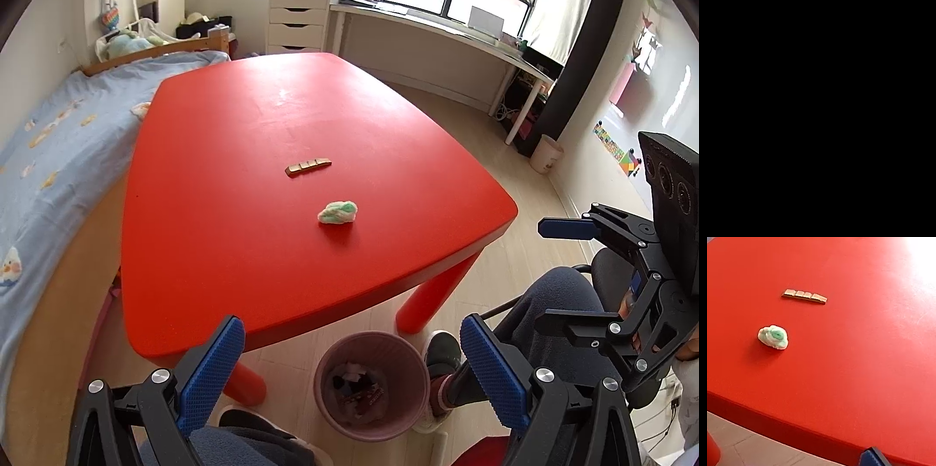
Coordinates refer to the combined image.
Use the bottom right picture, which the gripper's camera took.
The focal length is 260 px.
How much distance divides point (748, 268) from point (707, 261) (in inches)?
3.43

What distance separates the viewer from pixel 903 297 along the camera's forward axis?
14.70 inches

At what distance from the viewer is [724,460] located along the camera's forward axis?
0.637 meters

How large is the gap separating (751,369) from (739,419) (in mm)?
52

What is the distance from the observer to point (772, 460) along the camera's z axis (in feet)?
2.155

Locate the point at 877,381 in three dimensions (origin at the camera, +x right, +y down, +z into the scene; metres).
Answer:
(0.059, 0.029, 0.266)

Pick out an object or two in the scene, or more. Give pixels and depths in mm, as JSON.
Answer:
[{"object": "flat brown wrapper strip", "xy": [805, 296], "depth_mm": 346}, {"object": "red table", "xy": [898, 378], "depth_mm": 271}, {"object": "crumpled green-white wad", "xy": [772, 336], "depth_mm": 273}]

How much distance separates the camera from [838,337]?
1.002ft

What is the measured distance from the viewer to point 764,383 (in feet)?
0.830

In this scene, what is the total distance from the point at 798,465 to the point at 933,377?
0.501 m

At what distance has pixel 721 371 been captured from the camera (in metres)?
0.258

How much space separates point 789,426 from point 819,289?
210mm

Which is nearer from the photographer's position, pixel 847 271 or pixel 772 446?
pixel 847 271

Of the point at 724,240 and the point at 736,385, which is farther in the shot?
the point at 724,240

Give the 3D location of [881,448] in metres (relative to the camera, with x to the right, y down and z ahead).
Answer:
(0.056, 0.081, 0.217)

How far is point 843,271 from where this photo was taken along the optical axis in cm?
40.9

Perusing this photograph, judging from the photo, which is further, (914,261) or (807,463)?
(807,463)

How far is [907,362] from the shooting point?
11.31 inches
